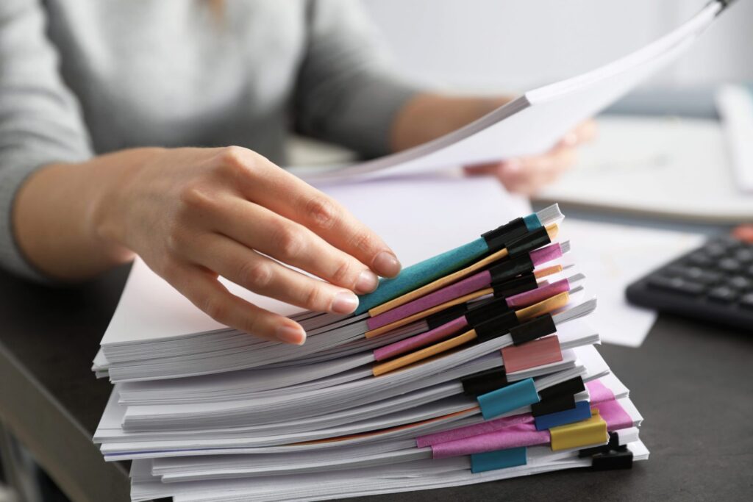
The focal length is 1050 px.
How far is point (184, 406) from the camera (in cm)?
46.1
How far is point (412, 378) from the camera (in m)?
0.456
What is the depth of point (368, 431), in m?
0.464
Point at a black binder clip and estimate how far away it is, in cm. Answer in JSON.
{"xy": [608, 456], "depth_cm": 46.5}
